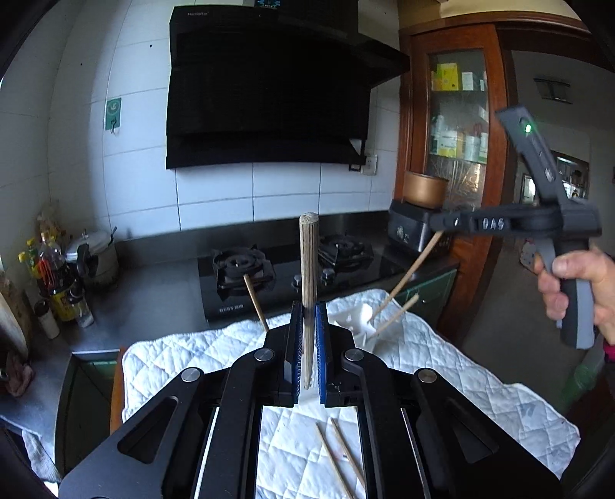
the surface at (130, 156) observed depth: 27.1 inches
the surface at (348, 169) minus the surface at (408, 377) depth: 43.2 inches
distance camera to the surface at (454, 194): 42.7 inches
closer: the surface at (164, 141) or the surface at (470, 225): the surface at (470, 225)
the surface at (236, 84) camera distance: 27.5 inches
